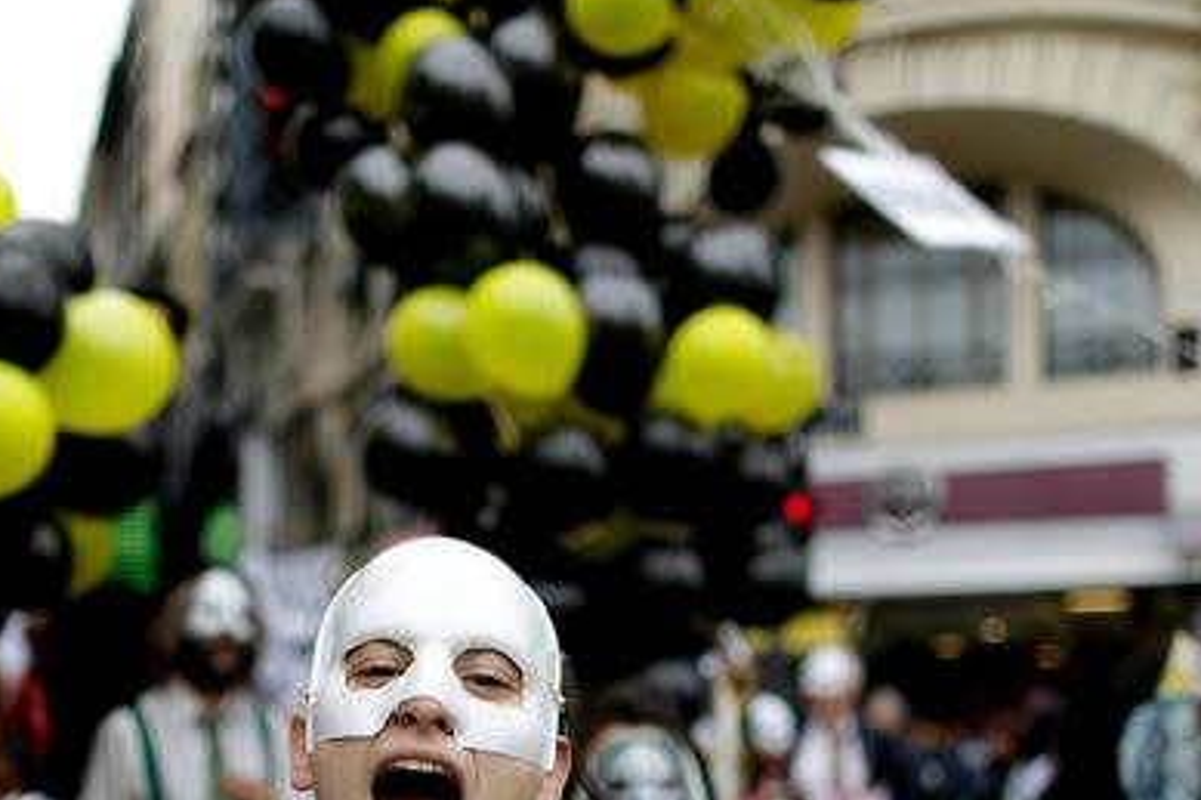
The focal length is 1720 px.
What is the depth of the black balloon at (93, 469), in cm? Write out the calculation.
Endpoints: (39, 483), (161, 482)
True span ≈ 34.6 cm
Span in the image = sqrt((161 - 39)^2 + (483 - 482)^2) = 122 px
Depth = focal length * true span / span in the image = 1720 * 34.6 / 122 = 487.8 cm
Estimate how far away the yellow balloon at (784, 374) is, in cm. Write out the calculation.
Endpoints: (795, 332), (763, 435)
True span ≈ 38.1 cm
Span in the image = sqrt((795 - 763)^2 + (435 - 332)^2) = 108 px
Depth = focal length * true span / span in the image = 1720 * 38.1 / 108 = 606.8 cm
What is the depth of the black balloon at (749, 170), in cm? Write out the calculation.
Endpoints: (748, 125), (748, 215)
True span ≈ 34.1 cm
Span in the image = 215 - 125 = 90 px
Depth = focal length * true span / span in the image = 1720 * 34.1 / 90 = 651.7 cm
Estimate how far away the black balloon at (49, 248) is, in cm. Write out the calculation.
Endpoints: (16, 221), (95, 283)
True span ≈ 26.7 cm
Span in the image = sqrt((95 - 16)^2 + (283 - 221)^2) = 100 px
Depth = focal length * true span / span in the image = 1720 * 26.7 / 100 = 459.2 cm
